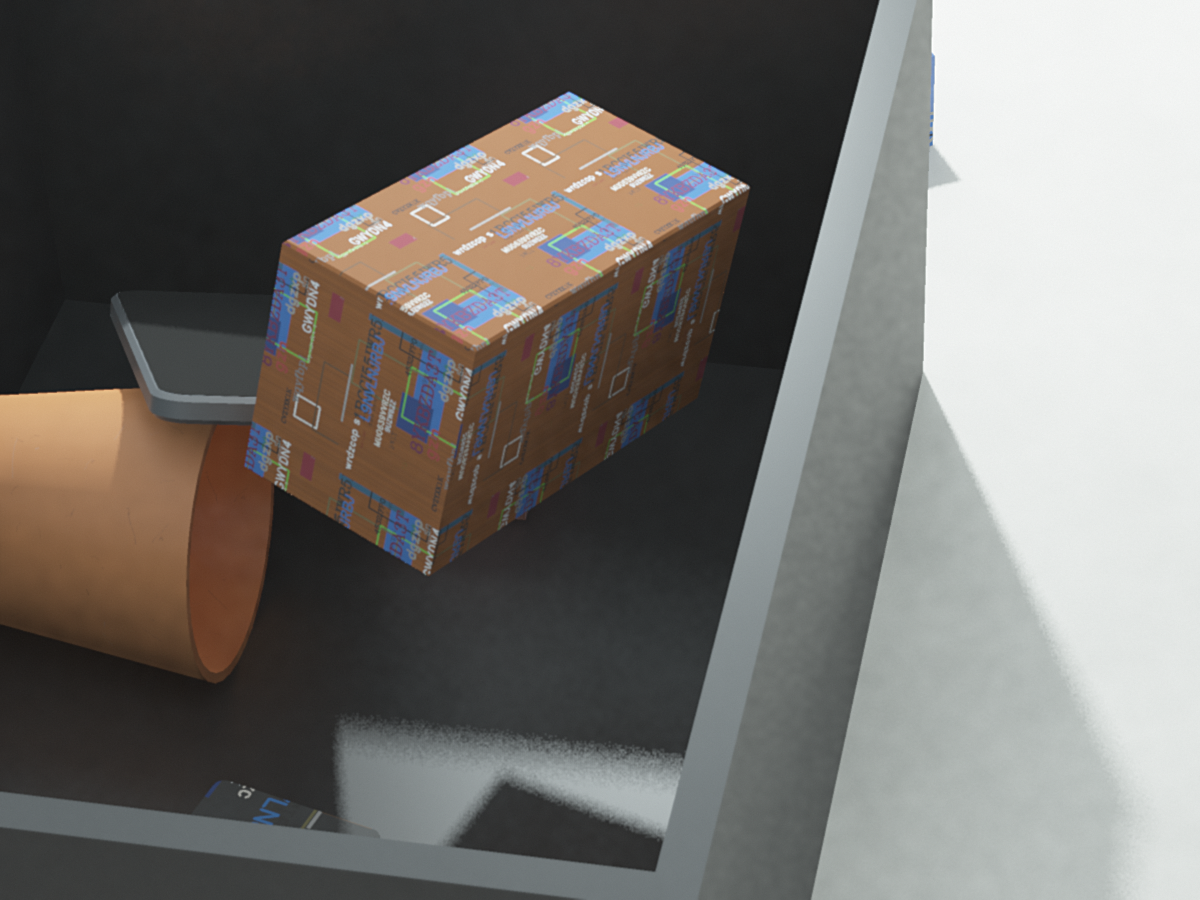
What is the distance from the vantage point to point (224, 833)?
81.2 cm

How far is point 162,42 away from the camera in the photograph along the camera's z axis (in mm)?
1159

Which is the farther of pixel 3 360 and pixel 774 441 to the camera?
pixel 3 360

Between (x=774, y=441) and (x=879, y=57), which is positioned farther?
(x=879, y=57)

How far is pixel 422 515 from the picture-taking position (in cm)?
95.3

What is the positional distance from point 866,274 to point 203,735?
0.794ft

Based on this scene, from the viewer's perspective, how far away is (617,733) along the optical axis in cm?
106.9

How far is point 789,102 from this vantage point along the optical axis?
1.13 metres

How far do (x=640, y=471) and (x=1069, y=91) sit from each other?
258 mm

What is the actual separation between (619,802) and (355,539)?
142 mm

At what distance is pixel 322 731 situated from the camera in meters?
1.07

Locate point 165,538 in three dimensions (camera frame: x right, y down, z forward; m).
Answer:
(-0.122, 0.025, 1.035)

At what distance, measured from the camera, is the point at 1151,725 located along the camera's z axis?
1068 mm

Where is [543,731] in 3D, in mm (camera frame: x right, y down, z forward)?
(-16, 82, 1071)

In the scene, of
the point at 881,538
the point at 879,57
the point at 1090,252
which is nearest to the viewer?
the point at 879,57

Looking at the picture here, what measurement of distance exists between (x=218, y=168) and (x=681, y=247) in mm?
244

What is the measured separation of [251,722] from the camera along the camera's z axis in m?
1.08

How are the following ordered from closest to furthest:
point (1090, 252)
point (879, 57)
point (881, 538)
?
point (879, 57) → point (881, 538) → point (1090, 252)

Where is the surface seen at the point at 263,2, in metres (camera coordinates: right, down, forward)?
(-0.105, -0.139, 1.141)

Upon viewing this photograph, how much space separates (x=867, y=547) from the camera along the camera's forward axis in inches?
42.34

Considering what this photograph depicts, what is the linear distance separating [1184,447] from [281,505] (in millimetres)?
286

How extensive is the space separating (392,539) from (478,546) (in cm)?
17.2
